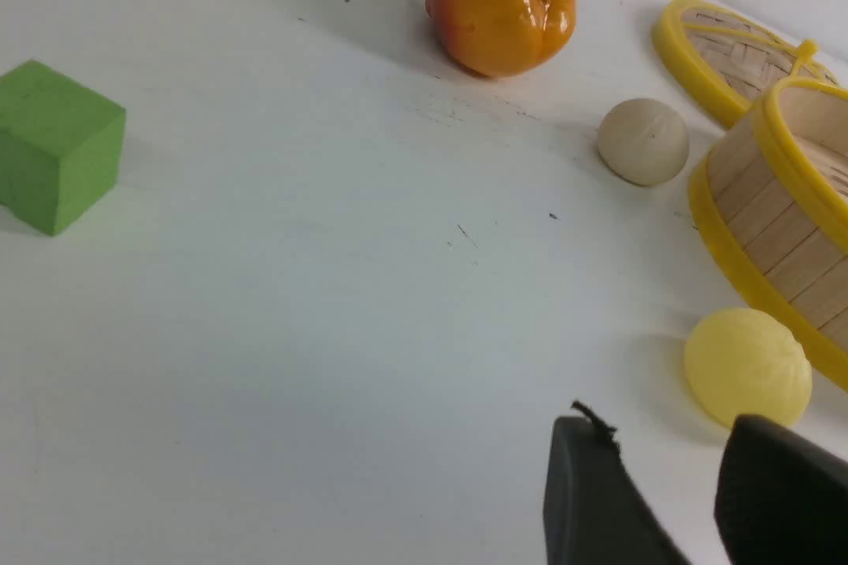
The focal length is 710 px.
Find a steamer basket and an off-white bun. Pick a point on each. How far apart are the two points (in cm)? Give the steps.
Steamer basket: pixel (787, 187), depth ≈ 34.9 cm
Off-white bun: pixel (641, 132), depth ≈ 38.3 cm
Difference in the image plane ≈ 6.9 cm
Depth difference = 38.3 - 34.9 = 3.4 cm
Distance = √(difference in the image plane² + depth difference²) = √(6.9² + 3.4²) = 7.7 cm
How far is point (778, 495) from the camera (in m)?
0.098
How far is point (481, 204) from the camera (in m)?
0.329
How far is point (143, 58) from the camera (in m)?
0.300
